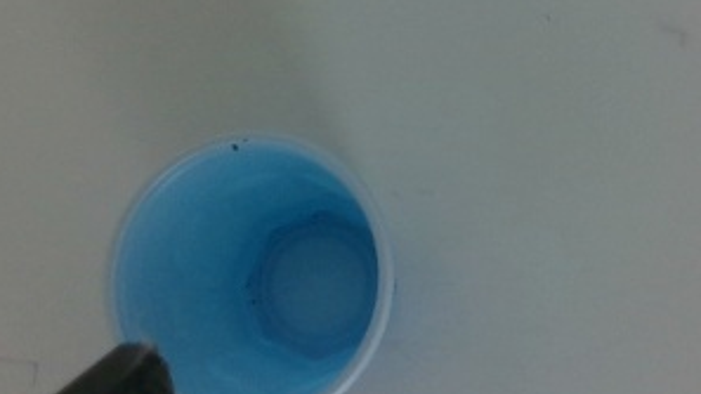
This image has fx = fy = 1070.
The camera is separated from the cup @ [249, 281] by 34.2cm.
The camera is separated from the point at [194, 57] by 37.2cm.
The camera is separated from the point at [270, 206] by 32.7cm.
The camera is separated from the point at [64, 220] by 37.5cm.
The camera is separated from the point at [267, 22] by 36.8cm.
